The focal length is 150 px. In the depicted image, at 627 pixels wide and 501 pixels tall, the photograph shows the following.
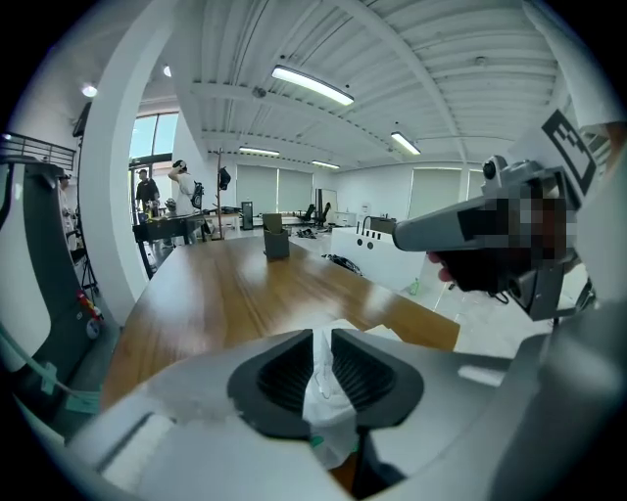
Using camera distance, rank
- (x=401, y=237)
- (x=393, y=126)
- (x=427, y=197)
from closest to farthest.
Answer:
1. (x=401, y=237)
2. (x=393, y=126)
3. (x=427, y=197)

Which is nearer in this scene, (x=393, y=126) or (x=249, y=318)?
(x=249, y=318)

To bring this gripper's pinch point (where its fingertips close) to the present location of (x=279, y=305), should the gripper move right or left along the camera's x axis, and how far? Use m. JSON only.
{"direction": "left", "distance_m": 0.084}

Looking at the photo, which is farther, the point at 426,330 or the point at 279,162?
the point at 279,162

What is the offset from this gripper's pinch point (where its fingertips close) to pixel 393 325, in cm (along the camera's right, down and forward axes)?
(13.1, 7.7, 12.9)

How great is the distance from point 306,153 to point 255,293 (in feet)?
16.970

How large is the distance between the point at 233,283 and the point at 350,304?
0.291 m

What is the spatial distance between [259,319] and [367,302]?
225 mm

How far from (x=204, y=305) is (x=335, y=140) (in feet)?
14.760

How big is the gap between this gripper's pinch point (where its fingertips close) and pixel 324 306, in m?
0.189

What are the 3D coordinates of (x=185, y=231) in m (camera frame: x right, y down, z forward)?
(-1.069, -0.186, 0.959)

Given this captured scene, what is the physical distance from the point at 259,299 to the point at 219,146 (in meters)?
5.338

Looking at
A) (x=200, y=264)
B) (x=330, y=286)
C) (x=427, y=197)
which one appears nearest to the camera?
(x=330, y=286)

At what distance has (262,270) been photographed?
1.412 feet

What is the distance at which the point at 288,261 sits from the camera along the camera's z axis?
51.2cm

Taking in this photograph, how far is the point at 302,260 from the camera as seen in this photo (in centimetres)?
53.1

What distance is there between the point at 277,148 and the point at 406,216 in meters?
4.493

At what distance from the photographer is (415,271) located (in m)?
1.832

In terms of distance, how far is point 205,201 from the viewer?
4.033m

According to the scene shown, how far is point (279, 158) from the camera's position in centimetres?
452.3

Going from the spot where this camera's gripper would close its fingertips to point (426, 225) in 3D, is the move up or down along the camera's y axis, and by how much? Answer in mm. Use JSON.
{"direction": "up", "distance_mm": 74}

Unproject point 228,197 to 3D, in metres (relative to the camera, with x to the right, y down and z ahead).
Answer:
(-3.013, -1.947, 4.400)

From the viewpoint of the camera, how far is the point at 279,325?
0.766 ft

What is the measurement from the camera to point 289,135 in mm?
3201

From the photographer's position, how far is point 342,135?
3070 mm

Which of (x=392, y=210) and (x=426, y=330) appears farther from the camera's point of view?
(x=392, y=210)

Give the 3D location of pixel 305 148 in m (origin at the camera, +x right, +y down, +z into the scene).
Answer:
(-0.375, -3.218, 3.902)
